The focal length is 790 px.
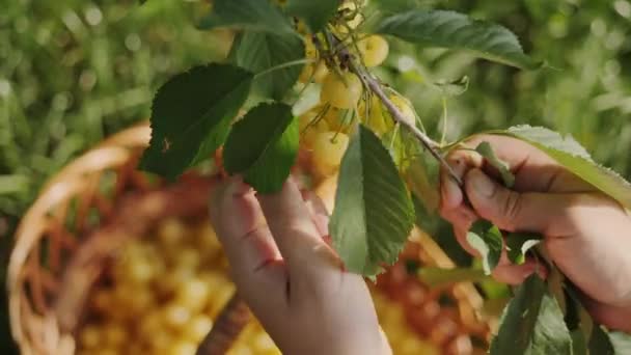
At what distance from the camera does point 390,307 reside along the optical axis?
1.15 meters

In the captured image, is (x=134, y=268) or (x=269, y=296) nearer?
(x=269, y=296)

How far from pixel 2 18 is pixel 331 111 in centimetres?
80

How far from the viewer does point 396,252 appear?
47cm

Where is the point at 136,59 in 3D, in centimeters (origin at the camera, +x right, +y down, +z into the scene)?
(-27, -18, 121)

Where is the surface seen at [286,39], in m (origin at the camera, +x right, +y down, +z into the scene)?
(-0.02, -0.08, 0.48)

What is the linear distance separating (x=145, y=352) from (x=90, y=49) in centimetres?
46

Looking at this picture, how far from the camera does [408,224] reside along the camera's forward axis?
0.46 m

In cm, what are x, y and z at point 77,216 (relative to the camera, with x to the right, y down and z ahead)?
(-32, 5, 105)

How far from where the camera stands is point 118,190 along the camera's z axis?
1.07m

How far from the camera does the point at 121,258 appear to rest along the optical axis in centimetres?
114

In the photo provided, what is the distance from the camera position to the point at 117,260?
3.76ft

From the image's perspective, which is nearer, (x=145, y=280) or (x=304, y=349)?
(x=304, y=349)

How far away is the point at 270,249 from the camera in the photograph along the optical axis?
1.95ft

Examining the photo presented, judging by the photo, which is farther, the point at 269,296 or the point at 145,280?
the point at 145,280

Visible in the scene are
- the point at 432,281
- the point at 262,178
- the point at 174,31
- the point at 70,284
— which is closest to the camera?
the point at 262,178

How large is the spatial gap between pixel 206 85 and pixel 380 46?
0.12 m

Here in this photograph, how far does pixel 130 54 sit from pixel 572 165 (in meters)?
0.89

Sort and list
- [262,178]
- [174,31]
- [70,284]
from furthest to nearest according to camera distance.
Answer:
[174,31] → [70,284] → [262,178]

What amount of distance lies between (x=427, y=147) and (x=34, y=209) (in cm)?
57

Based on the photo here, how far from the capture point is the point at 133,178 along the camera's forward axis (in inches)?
42.4

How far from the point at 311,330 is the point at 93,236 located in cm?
60

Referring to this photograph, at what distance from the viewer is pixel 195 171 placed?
3.87ft
